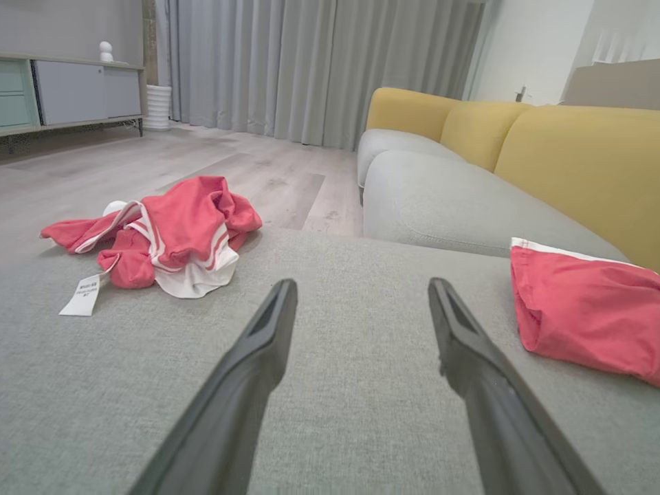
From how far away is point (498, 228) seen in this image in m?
0.692

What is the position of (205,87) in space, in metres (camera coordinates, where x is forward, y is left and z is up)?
(3.660, 1.287, 1.658)

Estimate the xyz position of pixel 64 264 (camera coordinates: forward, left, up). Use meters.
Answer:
(0.341, 0.256, -0.017)

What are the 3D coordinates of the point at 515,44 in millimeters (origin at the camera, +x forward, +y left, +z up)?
(2344, -1342, 1475)

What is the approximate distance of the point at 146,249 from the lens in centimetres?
33.0

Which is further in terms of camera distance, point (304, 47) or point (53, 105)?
point (304, 47)

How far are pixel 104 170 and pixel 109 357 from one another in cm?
201.3

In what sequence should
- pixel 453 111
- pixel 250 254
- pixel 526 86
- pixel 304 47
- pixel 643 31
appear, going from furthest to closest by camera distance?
pixel 304 47 > pixel 453 111 > pixel 526 86 > pixel 643 31 > pixel 250 254

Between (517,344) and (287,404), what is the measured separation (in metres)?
0.201

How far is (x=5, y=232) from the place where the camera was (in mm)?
1137

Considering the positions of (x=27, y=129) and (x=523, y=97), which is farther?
(x=523, y=97)

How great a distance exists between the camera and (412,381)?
0.230 m

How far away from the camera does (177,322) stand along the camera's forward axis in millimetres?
265

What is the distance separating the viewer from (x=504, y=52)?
254.0 centimetres

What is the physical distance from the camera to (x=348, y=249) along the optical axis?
434 millimetres

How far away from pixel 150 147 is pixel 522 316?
9.014ft

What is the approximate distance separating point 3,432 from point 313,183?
82.59 inches

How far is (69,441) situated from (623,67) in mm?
1922

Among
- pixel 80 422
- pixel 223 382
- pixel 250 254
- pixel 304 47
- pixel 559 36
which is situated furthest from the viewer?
pixel 304 47

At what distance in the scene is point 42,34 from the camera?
214.1 centimetres

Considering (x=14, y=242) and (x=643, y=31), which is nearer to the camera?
(x=14, y=242)

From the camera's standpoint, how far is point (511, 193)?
101.5 cm

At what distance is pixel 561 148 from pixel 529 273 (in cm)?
106.3
